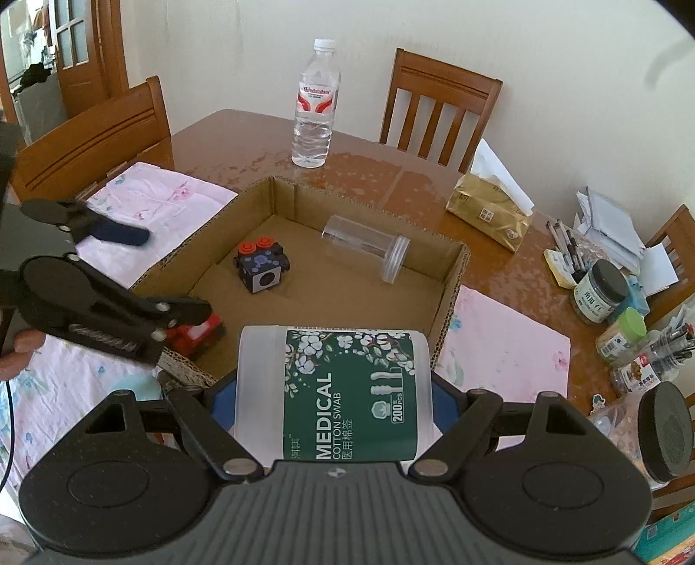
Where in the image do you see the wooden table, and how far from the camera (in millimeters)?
[382, 174], 523 millimeters

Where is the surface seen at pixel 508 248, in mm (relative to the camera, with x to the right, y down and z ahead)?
(259, -77, 441)

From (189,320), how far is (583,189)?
1376 millimetres

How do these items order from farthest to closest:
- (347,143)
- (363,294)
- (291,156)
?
(347,143), (291,156), (363,294)

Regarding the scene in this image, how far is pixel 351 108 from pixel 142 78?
4.399 feet

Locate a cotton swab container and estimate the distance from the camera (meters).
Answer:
(343, 391), 0.113 meters

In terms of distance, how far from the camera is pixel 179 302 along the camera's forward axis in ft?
0.569

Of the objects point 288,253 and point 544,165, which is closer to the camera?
point 288,253

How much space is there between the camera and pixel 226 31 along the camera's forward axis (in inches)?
39.65

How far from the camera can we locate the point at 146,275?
0.248 metres

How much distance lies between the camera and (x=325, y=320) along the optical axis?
316mm

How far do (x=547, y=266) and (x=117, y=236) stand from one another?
561 millimetres

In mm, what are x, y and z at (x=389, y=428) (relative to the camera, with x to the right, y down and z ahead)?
(18, 47, 110)

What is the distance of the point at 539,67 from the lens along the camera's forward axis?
0.720 metres

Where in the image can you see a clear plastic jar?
[369, 250]

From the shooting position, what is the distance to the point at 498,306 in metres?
0.372

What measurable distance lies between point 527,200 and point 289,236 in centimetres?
31.6

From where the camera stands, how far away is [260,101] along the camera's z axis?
125.0cm

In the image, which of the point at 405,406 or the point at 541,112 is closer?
the point at 405,406

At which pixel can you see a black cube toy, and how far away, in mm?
(261,265), 307 mm

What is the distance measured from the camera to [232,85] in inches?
48.18
